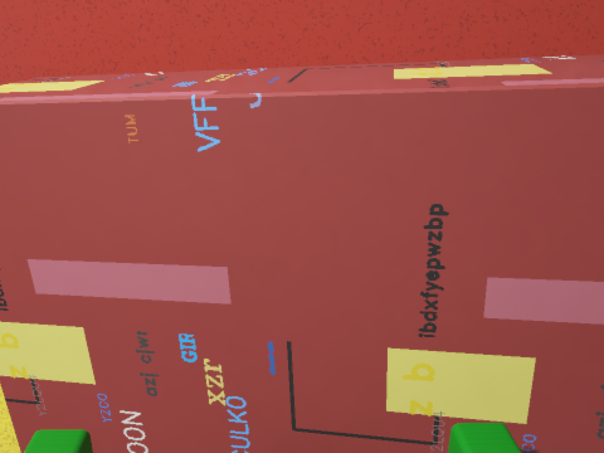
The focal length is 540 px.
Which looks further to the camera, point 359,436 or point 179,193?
point 359,436

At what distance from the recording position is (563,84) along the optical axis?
120 mm

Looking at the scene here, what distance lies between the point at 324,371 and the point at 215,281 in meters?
0.04

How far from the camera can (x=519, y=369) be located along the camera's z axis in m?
0.15

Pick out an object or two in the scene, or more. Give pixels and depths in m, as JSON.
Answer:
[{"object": "box", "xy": [326, 253], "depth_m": 0.143}]

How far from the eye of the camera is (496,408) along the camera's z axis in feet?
0.50

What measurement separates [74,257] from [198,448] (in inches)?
2.95

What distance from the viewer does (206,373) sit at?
6.50 inches

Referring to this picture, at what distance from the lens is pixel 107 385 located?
6.84 inches

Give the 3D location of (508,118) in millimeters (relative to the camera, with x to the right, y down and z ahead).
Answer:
(46, -24, 124)

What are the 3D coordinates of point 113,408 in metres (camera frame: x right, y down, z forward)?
(-0.062, 0.060, 0.177)

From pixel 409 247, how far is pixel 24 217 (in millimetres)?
109

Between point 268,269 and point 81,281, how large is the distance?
0.192ft

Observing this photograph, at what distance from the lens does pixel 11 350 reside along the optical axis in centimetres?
17.5

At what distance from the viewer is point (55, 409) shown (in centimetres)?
18.2

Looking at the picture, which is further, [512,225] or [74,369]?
[74,369]

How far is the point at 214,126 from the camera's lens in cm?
13.5
